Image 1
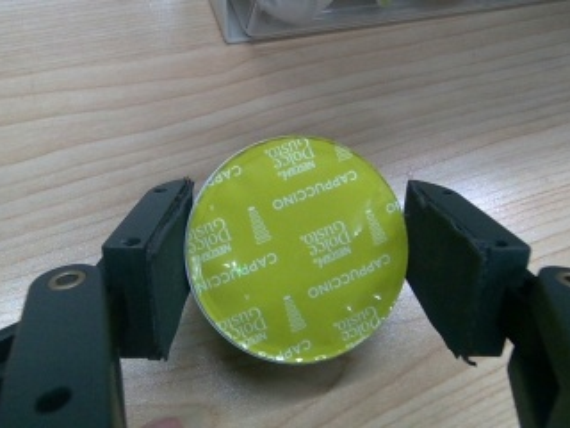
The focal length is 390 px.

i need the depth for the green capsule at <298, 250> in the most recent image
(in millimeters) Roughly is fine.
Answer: Approx. 82 millimetres.
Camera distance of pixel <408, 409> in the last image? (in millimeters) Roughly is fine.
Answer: Approx. 109 millimetres.
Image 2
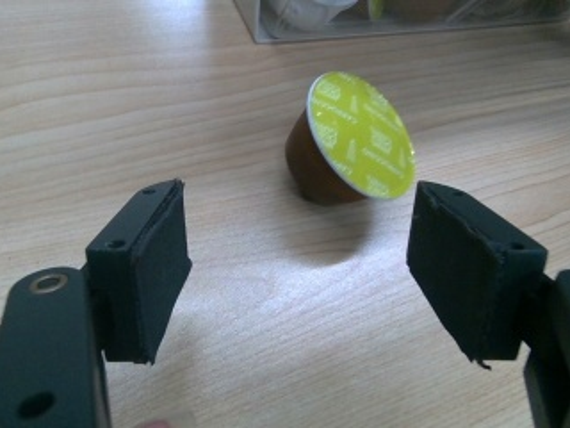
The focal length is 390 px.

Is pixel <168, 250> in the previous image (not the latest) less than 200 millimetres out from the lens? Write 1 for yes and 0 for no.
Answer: 1
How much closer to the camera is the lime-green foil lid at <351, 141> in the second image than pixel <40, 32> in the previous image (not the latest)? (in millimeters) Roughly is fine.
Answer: 25 millimetres.
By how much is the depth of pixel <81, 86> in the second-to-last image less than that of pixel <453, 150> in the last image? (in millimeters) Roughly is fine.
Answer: 48 millimetres.
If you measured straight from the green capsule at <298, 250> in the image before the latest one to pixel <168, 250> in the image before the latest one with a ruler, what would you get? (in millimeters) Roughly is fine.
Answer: Approx. 27 millimetres.
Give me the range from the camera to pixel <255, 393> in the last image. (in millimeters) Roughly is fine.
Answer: Approx. 121 millimetres.
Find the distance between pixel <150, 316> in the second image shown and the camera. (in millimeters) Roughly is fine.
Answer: Approx. 76 millimetres.
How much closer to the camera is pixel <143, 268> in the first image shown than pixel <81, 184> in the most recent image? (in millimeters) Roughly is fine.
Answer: 83 millimetres.
